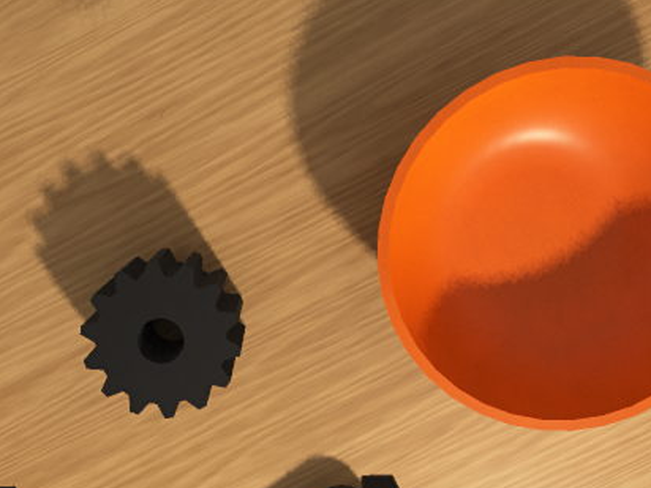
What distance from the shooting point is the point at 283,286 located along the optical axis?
0.212 m

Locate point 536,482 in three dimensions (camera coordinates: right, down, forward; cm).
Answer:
(6.7, 7.6, 22.8)

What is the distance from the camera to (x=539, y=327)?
8.40 inches

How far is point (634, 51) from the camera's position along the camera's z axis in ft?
0.677

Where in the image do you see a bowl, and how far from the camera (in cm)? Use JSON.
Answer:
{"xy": [568, 244], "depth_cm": 21.1}

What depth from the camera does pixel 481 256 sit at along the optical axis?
210mm

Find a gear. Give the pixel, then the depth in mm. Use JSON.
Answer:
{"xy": [154, 354], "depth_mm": 196}

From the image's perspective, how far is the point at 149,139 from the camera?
0.202 m

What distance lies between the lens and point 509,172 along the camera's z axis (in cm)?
20.6

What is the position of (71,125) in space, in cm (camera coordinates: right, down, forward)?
(-7.7, -3.6, 19.9)

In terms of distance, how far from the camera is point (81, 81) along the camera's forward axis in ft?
0.647

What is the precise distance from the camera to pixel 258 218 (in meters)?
0.208
